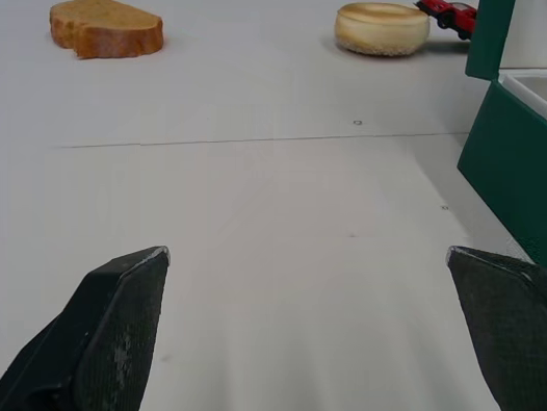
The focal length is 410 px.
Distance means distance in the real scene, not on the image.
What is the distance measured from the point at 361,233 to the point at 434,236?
38 mm

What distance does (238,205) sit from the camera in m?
0.223

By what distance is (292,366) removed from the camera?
152mm

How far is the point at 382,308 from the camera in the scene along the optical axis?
0.175 m

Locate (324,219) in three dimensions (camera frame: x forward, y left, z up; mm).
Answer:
(217, -27, -7)

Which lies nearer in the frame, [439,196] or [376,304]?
[376,304]

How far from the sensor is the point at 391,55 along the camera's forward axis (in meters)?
0.405

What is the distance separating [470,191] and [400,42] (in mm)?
205

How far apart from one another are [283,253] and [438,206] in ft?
0.317

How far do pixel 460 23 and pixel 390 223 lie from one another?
0.290 metres

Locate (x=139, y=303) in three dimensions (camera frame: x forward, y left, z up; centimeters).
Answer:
(7.9, 2.6, -1.9)

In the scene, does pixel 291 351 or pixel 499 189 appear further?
pixel 499 189

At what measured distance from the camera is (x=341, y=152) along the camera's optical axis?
268 millimetres

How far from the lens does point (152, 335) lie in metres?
0.085

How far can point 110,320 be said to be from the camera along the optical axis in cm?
6.6

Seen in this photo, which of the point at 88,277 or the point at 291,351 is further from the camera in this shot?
the point at 291,351

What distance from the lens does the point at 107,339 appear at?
0.064 metres
